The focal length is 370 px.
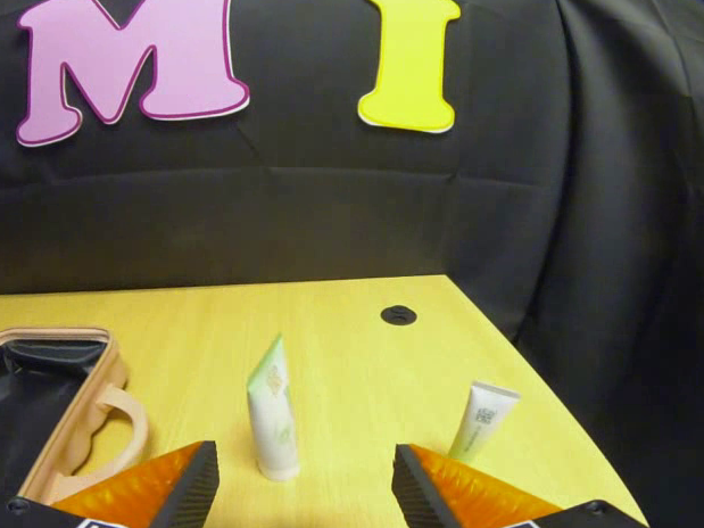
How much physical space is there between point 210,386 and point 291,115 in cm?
41.8

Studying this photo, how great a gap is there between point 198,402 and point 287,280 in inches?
12.49

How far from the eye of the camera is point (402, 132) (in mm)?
531

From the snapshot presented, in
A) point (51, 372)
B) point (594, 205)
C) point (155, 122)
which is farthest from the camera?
point (594, 205)

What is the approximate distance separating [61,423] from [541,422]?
467 mm

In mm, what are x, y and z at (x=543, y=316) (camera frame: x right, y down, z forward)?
(438, 123, 743)

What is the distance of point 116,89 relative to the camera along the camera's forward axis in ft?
1.205

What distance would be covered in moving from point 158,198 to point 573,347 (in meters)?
0.850

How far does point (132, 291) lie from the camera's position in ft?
1.885

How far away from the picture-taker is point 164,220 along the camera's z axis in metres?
0.506

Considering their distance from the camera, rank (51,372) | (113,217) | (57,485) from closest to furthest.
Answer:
(57,485), (51,372), (113,217)

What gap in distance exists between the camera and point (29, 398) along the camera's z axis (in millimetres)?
276

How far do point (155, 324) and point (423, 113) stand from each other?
55.7 cm

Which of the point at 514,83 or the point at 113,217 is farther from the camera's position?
the point at 514,83

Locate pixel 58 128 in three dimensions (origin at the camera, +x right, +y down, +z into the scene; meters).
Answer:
(-0.402, -0.239, 0.361)

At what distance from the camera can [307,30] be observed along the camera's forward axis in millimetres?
414

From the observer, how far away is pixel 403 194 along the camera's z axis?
587 millimetres

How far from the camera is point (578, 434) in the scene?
0.987 feet

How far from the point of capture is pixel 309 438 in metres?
0.312

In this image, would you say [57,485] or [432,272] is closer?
[57,485]

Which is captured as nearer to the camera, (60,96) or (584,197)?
(60,96)

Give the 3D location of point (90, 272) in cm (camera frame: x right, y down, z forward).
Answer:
(-45.1, 0.7, 51.8)

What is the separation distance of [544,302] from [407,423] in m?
0.559
